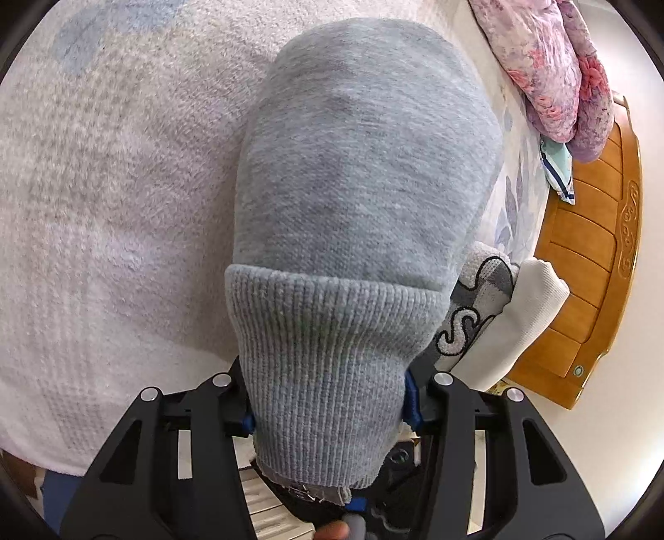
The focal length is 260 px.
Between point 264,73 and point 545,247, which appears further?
point 545,247

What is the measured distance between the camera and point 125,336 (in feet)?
0.380

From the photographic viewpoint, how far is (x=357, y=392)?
0.073 metres

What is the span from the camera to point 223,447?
0.173 ft

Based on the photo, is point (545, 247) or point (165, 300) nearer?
point (165, 300)

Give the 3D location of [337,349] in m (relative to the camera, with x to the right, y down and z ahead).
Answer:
(0.002, 0.023, 0.071)

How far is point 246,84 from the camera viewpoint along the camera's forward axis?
0.114m

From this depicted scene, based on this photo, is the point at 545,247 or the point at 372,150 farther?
the point at 545,247

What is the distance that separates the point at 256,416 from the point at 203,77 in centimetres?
16.2

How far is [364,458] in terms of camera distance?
76 millimetres

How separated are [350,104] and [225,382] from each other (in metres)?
0.106

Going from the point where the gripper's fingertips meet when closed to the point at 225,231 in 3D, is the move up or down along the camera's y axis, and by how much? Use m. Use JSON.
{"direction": "up", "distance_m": 0.057}

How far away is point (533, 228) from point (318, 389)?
1005 mm

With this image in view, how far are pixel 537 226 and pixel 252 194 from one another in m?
1.104

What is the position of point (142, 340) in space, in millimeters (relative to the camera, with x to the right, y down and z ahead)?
(-118, 45, 124)

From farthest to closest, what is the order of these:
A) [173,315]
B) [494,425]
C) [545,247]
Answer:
[545,247], [173,315], [494,425]

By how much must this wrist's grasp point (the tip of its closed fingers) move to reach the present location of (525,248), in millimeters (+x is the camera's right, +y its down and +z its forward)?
(671, -106, 561)

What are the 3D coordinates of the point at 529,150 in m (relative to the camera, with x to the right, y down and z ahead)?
(0.548, -0.326, 0.487)

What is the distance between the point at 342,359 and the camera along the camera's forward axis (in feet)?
0.235

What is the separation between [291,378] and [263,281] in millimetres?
31

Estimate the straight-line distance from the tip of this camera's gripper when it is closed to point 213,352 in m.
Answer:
0.093

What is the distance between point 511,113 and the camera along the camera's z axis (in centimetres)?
34.1

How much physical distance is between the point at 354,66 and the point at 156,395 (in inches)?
5.32

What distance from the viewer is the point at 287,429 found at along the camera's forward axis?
0.238ft

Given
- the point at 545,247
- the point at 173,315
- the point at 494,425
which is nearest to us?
the point at 494,425

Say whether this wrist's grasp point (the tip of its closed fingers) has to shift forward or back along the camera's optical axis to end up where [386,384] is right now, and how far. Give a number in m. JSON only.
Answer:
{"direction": "back", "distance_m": 0.054}

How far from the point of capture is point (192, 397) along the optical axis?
70 millimetres
